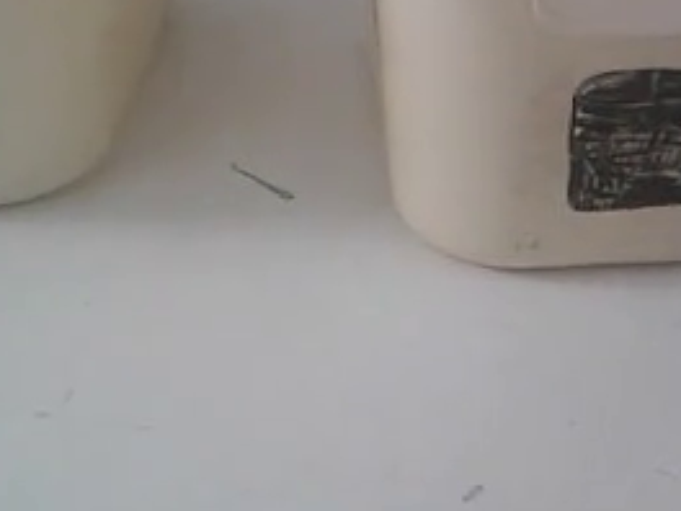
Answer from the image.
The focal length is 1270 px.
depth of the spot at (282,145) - 20.5 in
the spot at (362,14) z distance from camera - 24.7 in
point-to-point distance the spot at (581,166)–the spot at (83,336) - 6.6 in
